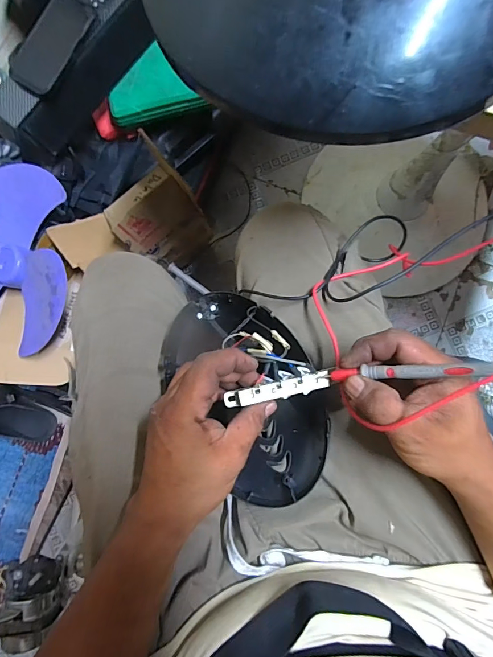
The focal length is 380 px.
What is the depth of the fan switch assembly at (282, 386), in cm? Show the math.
Edge pixels: (223, 400), (330, 379)
Actual size ≈ 9.2 cm
Size in the image = √((330 - 223)² + (400 - 379)²) = 109 px
Distance = focal length · actual size / size in the image = 380 · 9.2 / 109 = 32.1 cm
